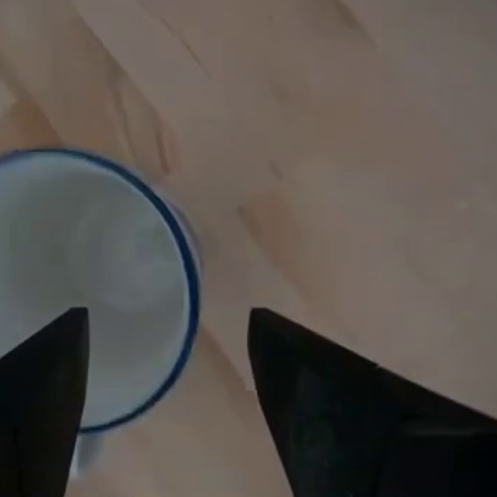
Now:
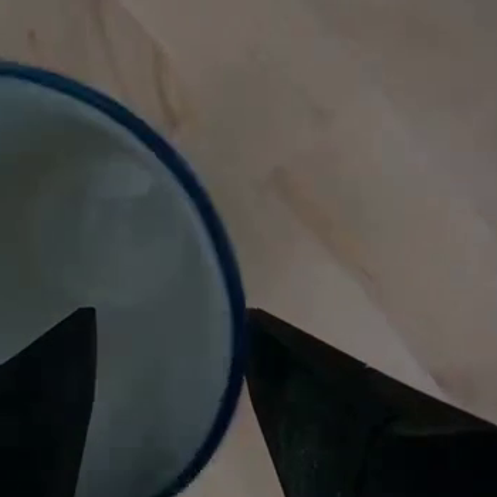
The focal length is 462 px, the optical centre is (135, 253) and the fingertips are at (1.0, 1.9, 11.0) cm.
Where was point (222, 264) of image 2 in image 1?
[188, 281]
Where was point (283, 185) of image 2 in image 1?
[249, 218]
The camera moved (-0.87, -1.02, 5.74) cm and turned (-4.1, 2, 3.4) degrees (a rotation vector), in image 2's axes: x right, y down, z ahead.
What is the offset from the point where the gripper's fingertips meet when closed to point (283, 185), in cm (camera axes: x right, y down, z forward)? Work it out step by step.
Match in image 1: (249, 218)
Lens distortion: small
Without the rotation = (249, 218) rotated by (4.1, -2, -3.4) degrees = (230, 179)
Disparity in x = 230 - 283 = -53 px
Pixels from centre = 230 - 135 = 95 px
Depth = (focal length · move right - pixels from centre · move ahead) / disparity = (462 · (-0.87) - 95 · 5.74) / (-53) = (-401.94 - 545.3) / (-53) = -947.24 / (-53) = 17.9 cm
Right of the camera = (x - centre x) · depth / focal length = (283 - 135) · 17.9 / 462 = 5.7 cm
Down from the camera = (y - centre y) · depth / focal length = (185 - 253) · 17.9 / 462 = -2.6 cm
Offset = (right, down, depth) - fingertips = (5.7, -2.6, 17.9) - (1.0, 1.9, 11.0) = (4.7, -4.5, 6.9) cm
Would the fingertips close on that exact spot? no
